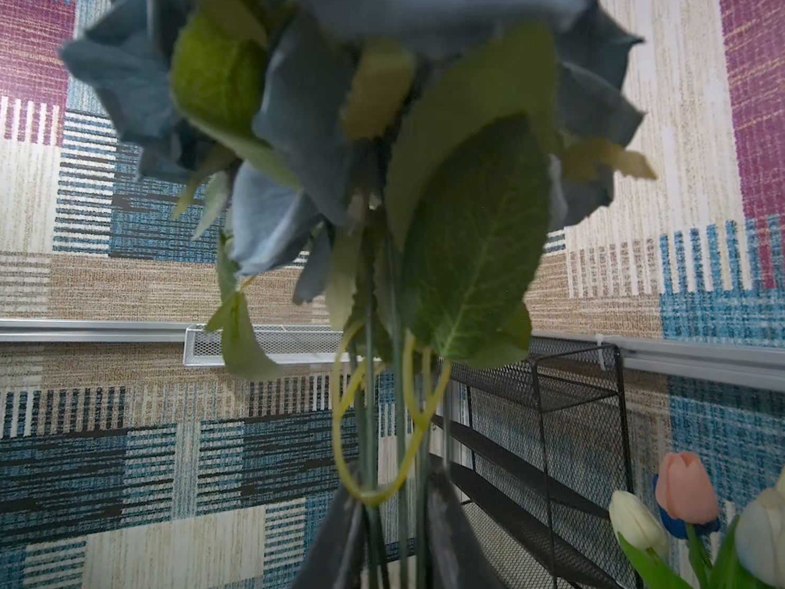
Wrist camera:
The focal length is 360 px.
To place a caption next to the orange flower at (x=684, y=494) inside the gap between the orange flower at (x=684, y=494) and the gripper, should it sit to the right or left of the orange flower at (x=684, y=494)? left
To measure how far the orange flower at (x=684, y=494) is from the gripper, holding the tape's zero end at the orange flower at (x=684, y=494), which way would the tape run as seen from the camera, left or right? left
